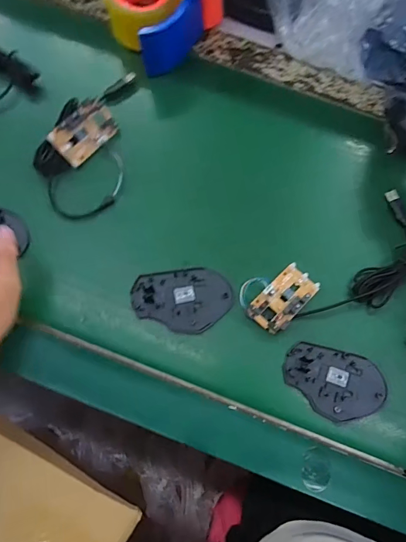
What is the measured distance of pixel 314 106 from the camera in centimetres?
51.1

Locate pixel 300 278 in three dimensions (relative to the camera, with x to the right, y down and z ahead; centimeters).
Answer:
(11.2, 1.0, 43.2)

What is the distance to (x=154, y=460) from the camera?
1019mm

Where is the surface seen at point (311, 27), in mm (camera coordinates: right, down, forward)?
(144, -314, 529)

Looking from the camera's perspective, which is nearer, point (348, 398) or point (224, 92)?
point (348, 398)

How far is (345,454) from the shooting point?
1.206ft

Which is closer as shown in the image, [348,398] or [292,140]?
[348,398]

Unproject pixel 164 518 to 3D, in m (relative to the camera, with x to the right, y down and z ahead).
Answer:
(-0.101, 0.651, 0.946)

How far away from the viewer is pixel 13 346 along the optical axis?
411mm

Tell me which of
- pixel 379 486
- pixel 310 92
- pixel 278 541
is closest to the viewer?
pixel 379 486

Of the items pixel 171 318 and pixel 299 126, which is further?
pixel 299 126

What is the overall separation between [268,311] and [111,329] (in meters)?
0.176

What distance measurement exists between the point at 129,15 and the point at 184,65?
0.280ft

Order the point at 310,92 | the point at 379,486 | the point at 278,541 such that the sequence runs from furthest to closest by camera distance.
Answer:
the point at 310,92 > the point at 278,541 > the point at 379,486

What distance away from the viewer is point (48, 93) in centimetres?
55.7

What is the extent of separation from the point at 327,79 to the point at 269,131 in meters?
0.113

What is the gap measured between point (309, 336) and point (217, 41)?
0.429 m

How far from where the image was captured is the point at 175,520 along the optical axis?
0.940 metres

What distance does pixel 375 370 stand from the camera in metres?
0.393

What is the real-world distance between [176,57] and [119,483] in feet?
3.136

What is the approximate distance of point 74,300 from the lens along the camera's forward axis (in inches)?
17.37

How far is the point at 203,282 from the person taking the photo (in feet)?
1.436

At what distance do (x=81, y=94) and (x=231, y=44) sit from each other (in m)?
0.217
